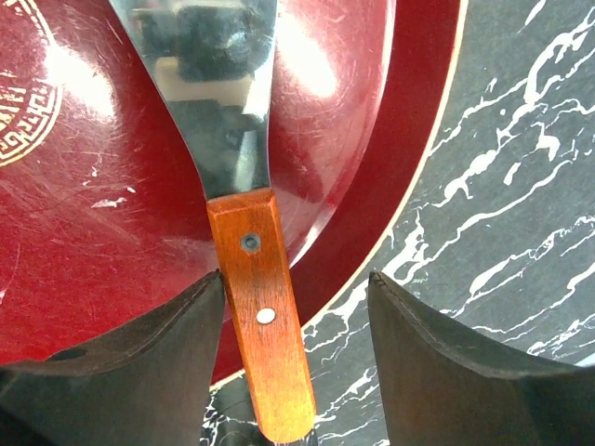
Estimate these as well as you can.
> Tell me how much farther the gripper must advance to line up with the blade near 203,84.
2.6 cm from the fingertips.
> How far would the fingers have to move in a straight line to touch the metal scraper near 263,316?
1.6 cm.
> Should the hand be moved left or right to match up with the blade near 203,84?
From what I can see, left.
